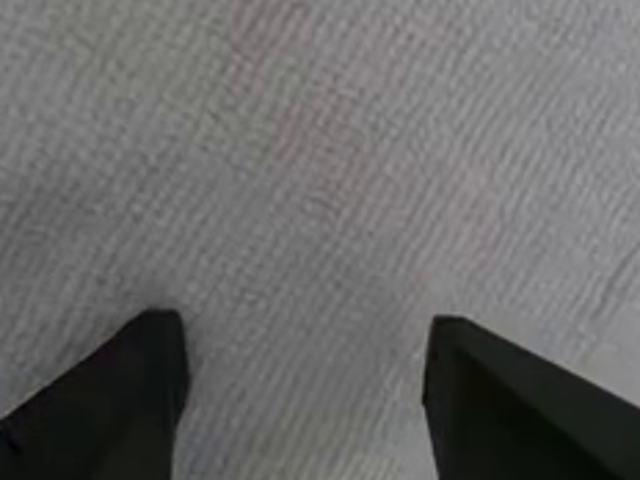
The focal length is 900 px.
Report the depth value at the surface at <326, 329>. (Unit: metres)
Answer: 0.107
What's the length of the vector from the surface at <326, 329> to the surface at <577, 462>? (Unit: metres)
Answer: 0.039
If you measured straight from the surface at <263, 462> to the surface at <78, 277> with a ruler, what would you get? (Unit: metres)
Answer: 0.033
